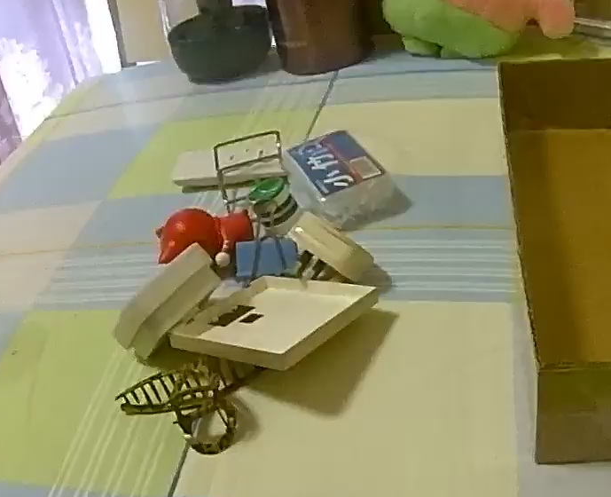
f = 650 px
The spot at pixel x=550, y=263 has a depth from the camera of 39 centimeters.
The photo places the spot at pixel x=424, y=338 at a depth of 36 centimeters.
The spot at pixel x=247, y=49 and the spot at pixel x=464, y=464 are 59 centimeters apart.
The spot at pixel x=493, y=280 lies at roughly 39 centimeters from the camera.
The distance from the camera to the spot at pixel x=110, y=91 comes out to 83 centimeters.
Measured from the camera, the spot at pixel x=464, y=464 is 29 centimeters away.
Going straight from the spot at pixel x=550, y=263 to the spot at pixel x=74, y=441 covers 30 centimeters.
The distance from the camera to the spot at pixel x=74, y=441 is 36 centimeters.
